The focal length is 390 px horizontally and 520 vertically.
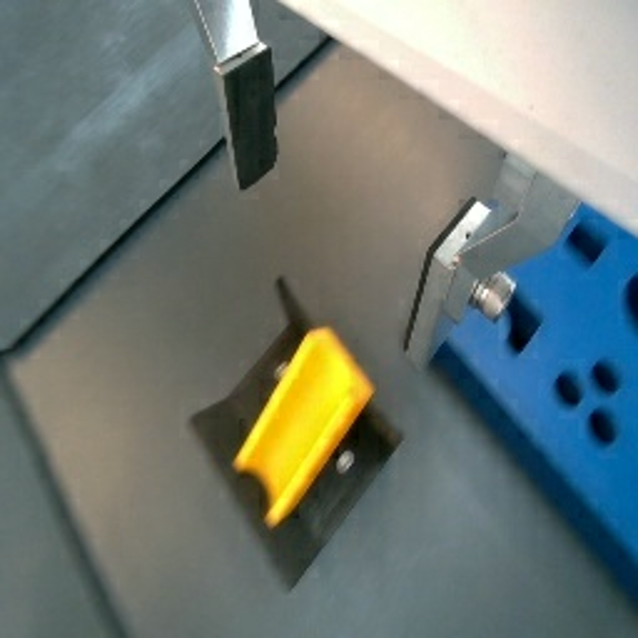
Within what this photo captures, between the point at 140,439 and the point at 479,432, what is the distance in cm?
28.4

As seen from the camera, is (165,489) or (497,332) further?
(165,489)

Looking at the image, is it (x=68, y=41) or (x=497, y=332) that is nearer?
(x=497, y=332)

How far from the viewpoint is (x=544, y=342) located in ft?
0.91

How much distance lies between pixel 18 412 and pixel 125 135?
213 mm

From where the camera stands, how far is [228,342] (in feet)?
1.15

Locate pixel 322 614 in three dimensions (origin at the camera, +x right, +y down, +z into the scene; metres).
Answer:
(0.008, 0.165, 0.288)

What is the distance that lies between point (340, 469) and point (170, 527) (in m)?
0.14

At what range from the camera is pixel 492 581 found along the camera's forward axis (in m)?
0.28

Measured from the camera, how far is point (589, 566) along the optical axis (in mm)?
280

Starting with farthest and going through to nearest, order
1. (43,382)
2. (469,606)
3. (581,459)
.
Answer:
(43,382) → (469,606) → (581,459)

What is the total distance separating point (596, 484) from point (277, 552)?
0.21 meters

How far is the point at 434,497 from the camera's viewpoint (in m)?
0.30

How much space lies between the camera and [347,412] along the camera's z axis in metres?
0.24

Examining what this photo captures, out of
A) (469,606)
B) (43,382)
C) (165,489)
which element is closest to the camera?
(469,606)

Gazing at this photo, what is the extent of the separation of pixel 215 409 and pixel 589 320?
28.6cm

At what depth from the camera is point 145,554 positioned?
309 millimetres

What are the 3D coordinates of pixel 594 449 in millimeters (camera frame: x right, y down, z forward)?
(187, 65, 255)

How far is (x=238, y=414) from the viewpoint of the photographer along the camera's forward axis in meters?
0.33

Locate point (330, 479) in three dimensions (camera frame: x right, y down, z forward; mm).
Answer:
(14, 95, 306)

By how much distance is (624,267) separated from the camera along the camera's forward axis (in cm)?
28.6

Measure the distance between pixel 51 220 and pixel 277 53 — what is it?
255 millimetres
